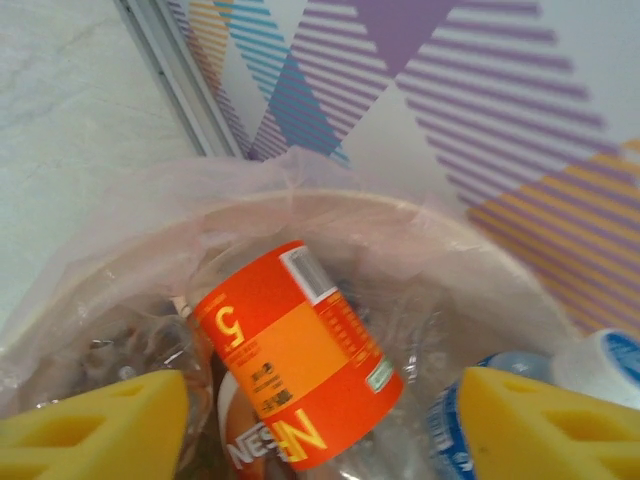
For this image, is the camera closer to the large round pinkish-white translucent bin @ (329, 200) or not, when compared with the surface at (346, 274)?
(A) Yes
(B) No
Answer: (A) Yes
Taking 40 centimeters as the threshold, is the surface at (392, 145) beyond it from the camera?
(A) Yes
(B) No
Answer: (B) No
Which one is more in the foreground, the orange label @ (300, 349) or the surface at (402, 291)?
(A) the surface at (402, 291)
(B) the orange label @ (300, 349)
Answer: (B) the orange label @ (300, 349)
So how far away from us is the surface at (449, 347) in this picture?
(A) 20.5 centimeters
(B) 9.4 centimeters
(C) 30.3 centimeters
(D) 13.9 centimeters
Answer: (A) 20.5 centimeters
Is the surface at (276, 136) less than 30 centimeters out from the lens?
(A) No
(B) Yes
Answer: (A) No
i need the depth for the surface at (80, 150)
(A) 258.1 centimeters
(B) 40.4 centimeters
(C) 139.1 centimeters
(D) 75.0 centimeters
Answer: (B) 40.4 centimeters
